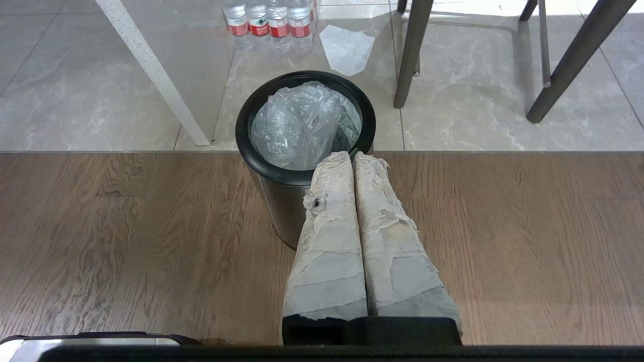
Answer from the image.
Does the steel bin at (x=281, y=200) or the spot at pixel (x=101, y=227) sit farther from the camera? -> The spot at pixel (x=101, y=227).
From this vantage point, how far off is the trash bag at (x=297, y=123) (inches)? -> 19.0 inches.
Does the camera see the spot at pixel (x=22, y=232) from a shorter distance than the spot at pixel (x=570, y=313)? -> No.
